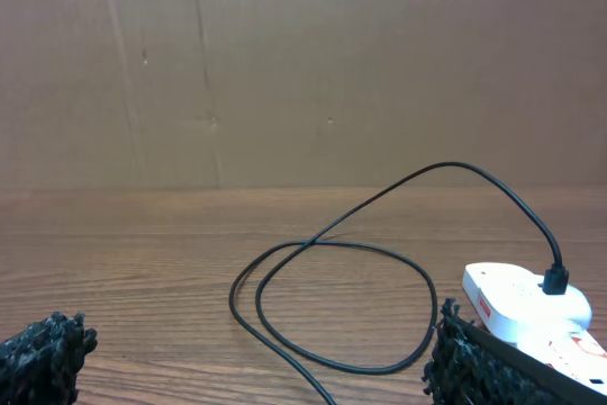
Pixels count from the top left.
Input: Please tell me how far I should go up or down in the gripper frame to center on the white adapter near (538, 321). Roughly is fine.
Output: 12 cm down
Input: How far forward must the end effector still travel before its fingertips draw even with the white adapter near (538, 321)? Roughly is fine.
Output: 13 cm
